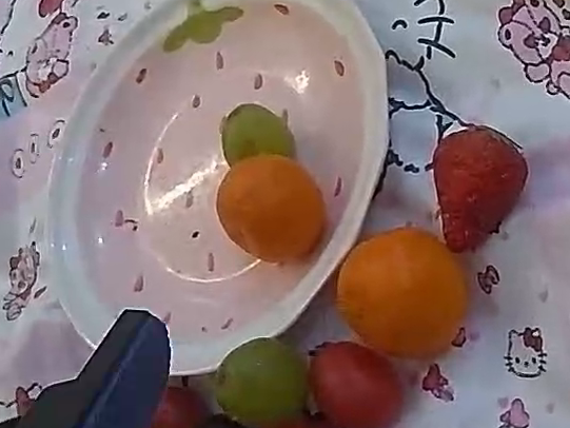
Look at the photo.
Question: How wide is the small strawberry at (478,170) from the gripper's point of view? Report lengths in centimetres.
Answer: Best guess: 3.0 centimetres.

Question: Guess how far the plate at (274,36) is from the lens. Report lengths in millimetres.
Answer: It's about 312 millimetres away.

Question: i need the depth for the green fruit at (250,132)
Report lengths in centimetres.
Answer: 26.7 centimetres.

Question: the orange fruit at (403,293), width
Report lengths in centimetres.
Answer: roughly 4.3 centimetres

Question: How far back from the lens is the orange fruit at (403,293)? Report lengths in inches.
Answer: Its depth is about 7.9 inches.

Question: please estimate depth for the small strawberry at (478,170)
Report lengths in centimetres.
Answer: Maybe 20.8 centimetres.

